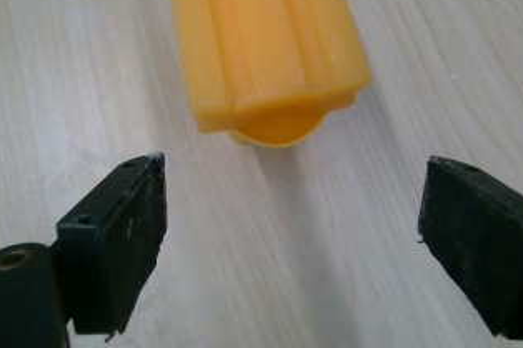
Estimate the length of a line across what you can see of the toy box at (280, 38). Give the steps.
Physical span ≈ 7.0 cm
Endpoints: (181, 55), (354, 26)
Span in the image = √((354 − 181)² + (55 − 26)²) = 175 px
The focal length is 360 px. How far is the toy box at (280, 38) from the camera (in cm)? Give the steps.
Distance = focal length × physical span / span in the image = 360 × 7.0 / 175 = 14.4 cm
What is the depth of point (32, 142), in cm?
21.9
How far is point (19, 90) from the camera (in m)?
0.228
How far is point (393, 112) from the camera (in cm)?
22.9
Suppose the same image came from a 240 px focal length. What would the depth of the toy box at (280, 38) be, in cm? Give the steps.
Distance = focal length × physical span / span in the image = 240 × 7.0 / 175 = 9.6 cm
